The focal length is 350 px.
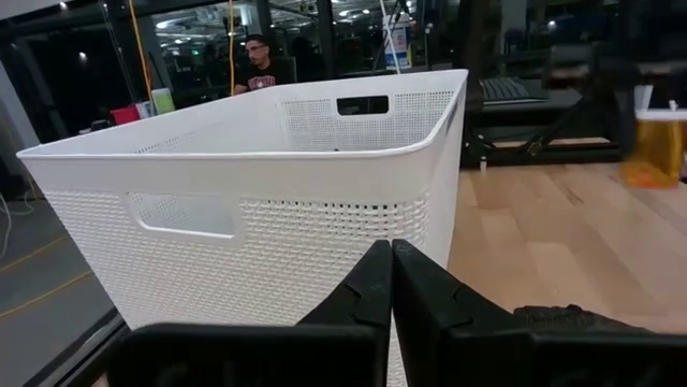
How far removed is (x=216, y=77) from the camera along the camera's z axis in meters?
3.39

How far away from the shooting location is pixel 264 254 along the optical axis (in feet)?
0.68

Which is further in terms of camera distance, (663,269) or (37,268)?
(37,268)

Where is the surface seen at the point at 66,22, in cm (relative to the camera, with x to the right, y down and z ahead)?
(-257.5, -159.9, 315.4)

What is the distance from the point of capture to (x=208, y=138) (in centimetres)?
43.2

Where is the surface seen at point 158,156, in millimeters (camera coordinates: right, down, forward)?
(-105, -22, 192)

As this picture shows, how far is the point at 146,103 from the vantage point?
6.967ft

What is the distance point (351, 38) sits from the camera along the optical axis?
302.2cm

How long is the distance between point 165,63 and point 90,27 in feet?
2.22

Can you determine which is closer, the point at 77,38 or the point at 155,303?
the point at 155,303

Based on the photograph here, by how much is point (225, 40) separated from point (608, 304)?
11.968 ft

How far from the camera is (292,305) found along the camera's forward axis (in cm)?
22.4

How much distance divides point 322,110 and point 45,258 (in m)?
2.69

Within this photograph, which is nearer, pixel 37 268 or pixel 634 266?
pixel 634 266

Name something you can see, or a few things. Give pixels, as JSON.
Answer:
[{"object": "person", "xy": [258, 62]}]

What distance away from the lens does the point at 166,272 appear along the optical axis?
241mm

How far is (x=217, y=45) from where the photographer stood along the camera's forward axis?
10.867 feet

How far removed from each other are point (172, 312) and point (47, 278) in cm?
246.4
